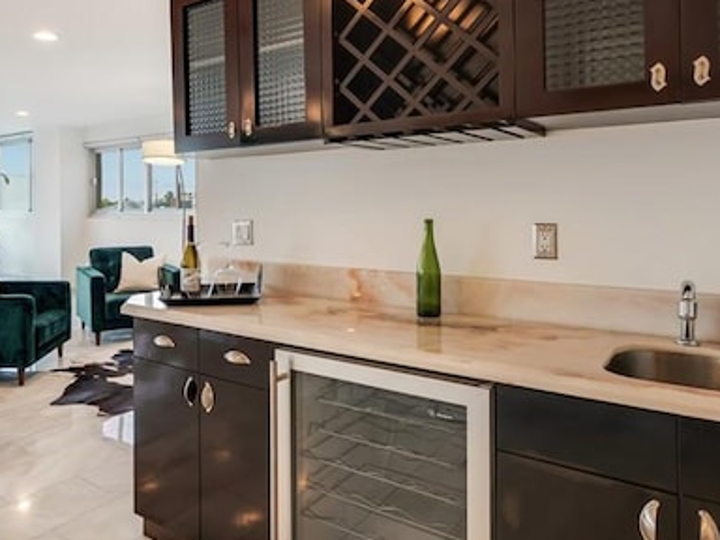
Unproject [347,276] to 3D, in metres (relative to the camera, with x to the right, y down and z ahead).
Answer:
(-0.06, 0.03, 2.49)

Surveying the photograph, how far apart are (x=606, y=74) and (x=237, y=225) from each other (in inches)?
65.7

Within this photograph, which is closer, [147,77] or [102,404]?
[102,404]

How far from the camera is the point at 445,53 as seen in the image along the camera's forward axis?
191 centimetres

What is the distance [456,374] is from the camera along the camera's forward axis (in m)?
1.60

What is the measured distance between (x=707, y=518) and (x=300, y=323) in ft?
3.74

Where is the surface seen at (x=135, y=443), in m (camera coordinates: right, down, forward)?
(-0.88, 0.68, 2.32)

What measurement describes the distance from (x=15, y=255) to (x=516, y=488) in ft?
30.7

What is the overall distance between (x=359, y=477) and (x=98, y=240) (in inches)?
278

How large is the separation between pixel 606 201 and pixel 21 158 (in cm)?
933

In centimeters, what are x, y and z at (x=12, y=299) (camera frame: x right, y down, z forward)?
(-250, 21, 412)

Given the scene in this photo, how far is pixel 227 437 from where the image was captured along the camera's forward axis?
2.04m

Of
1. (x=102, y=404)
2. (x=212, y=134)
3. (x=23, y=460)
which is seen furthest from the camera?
(x=102, y=404)

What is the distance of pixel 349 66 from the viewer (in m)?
2.06

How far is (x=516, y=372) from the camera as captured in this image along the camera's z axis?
152 cm

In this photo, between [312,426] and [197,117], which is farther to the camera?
[197,117]

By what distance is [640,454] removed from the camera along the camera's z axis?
1397 millimetres

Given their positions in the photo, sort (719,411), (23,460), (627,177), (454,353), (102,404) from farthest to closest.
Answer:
(102,404) > (23,460) > (627,177) > (454,353) > (719,411)

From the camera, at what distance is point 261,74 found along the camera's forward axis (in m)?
2.24

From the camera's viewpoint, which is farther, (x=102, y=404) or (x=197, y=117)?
(x=102, y=404)

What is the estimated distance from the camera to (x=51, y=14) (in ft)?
11.1

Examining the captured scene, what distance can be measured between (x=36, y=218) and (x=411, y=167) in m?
7.56

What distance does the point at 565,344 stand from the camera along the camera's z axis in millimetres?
1817
